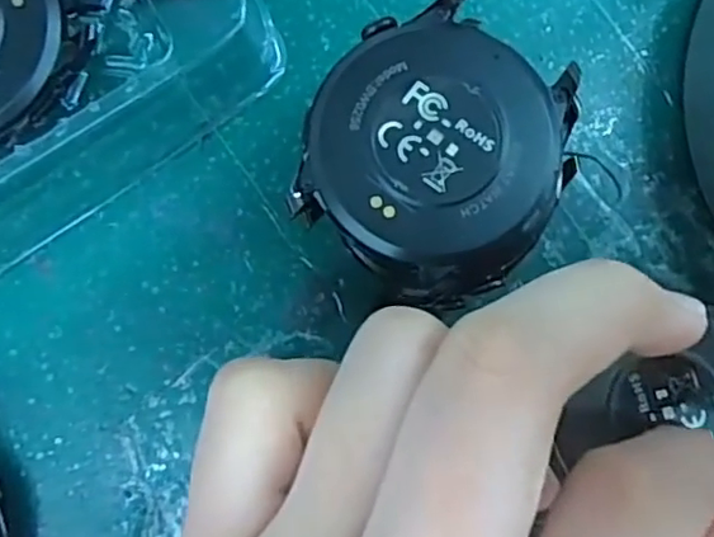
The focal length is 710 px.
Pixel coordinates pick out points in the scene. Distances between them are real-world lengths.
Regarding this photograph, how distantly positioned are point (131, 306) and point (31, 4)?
0.204 feet

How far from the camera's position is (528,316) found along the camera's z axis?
0.100 m

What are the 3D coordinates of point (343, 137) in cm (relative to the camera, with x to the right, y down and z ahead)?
(-0.3, -2.3, 12.3)

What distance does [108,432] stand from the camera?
0.149 m

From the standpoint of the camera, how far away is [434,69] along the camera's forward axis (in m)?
0.123

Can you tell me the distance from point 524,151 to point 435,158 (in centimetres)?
1.6

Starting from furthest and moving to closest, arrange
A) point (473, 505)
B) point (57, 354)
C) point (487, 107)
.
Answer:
point (57, 354) > point (487, 107) > point (473, 505)

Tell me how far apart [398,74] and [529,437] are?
0.209 ft

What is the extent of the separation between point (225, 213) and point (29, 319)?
0.147ft

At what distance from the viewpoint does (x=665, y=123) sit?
0.157m

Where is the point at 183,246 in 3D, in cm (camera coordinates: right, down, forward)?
(-3.7, -0.5, 15.0)

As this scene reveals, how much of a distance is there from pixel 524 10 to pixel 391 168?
6.0 cm

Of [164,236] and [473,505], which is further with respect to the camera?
[164,236]

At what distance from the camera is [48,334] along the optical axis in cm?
14.9

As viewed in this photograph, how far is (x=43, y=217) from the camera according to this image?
148mm

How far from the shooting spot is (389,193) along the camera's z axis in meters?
0.123

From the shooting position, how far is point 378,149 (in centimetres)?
12.2

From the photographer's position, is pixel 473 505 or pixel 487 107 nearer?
pixel 473 505

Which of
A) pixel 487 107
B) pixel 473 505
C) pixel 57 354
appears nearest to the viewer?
pixel 473 505

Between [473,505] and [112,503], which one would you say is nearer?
[473,505]

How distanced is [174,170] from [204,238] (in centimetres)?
1.6

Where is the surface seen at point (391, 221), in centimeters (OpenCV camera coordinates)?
(0.6, -0.9, 12.3)

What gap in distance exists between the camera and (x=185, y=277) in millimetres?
150
